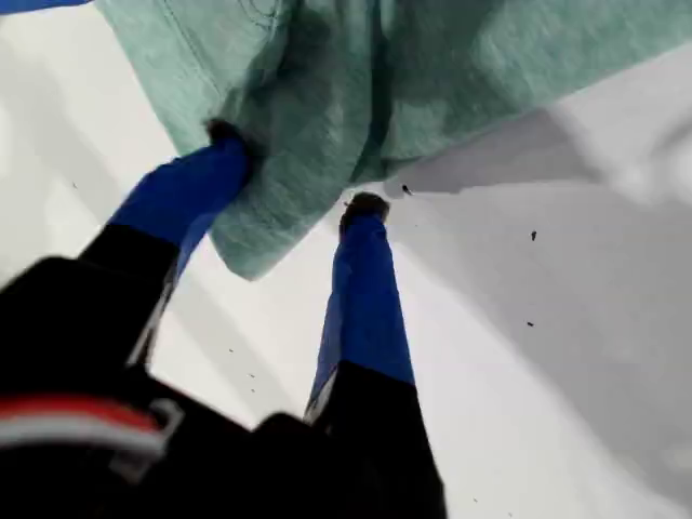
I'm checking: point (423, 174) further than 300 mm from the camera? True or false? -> False
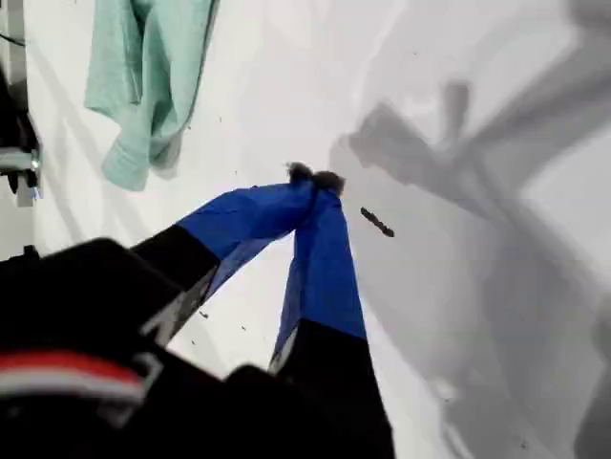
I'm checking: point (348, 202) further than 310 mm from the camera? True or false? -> False
